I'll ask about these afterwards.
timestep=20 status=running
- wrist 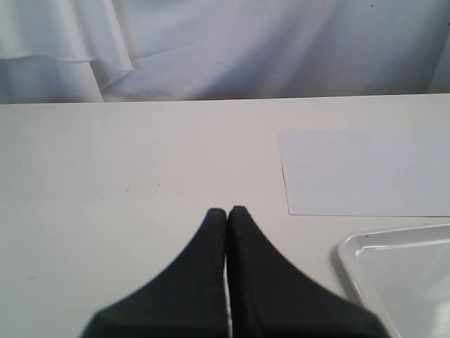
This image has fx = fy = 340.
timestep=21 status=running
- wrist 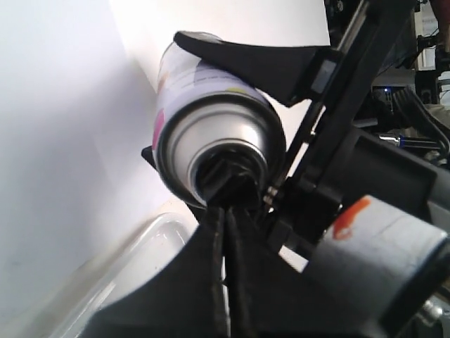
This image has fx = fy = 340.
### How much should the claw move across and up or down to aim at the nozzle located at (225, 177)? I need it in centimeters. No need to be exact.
Left: 0 centimetres, up: 2 centimetres.

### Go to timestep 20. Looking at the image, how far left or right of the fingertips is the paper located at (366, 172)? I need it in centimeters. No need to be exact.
Right: 20 centimetres.

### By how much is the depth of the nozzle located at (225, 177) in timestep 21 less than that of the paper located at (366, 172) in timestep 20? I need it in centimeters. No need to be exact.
37 centimetres.

